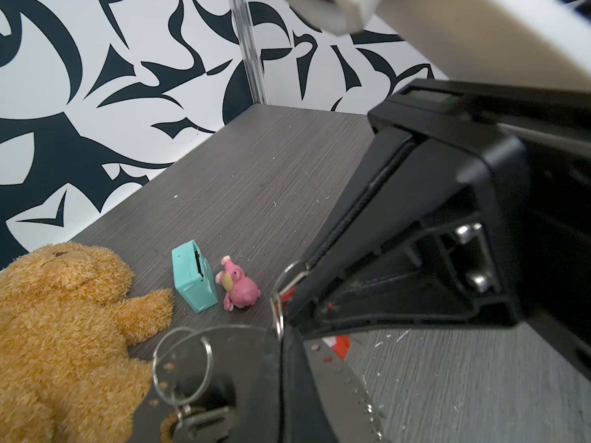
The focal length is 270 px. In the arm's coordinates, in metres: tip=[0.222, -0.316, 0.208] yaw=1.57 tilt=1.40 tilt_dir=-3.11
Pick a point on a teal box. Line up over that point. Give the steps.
Teal box: pixel (193, 281)
Where the gripper would land: below the picture
Offset right in the picture ~ -0.121 m
Offset up in the picture ~ 0.142 m
Picture right, in the arm's axes = (cos(yaw), sin(yaw)) = (cos(1.57), sin(1.57)) = (0.001, 1.000)
Picture up, in the arm's axes = (-sin(yaw), cos(yaw)) = (-1.000, 0.001)
Move = offset right * picture right + offset up * picture up = -0.121 * (0.001, 1.000) + 0.142 * (-1.000, 0.001) = (-0.142, -0.121) m
New position = tip + move = (0.222, -0.316) + (-0.142, -0.121) = (0.080, -0.437) m
Distance to move = sqrt((-0.142)**2 + (-0.121)**2) = 0.187 m
Already lined up (within 0.02 m)? 0.187 >= 0.02, so no
